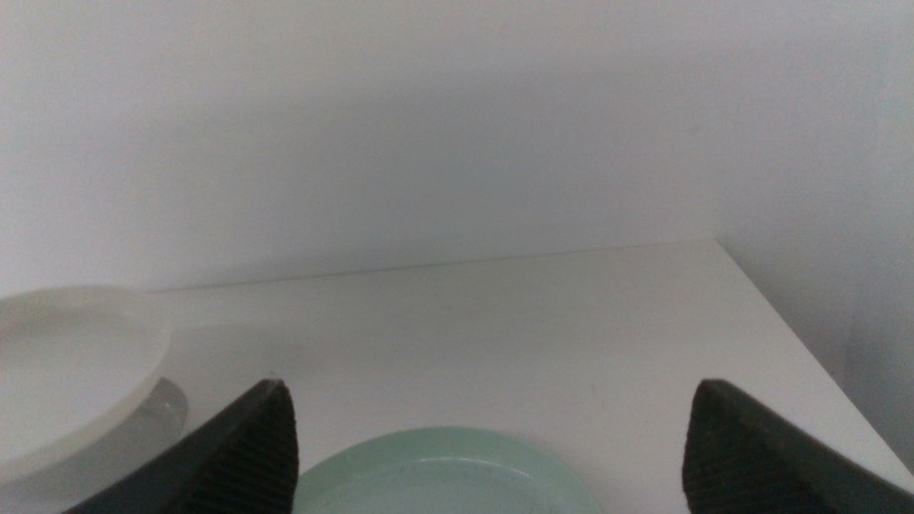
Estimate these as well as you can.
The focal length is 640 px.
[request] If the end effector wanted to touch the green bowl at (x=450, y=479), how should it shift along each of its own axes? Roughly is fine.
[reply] 9 mm to the left / 177 mm down / 208 mm forward
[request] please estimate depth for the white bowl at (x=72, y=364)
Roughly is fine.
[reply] 437 mm
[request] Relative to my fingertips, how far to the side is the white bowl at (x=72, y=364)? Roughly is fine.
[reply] 265 mm to the left
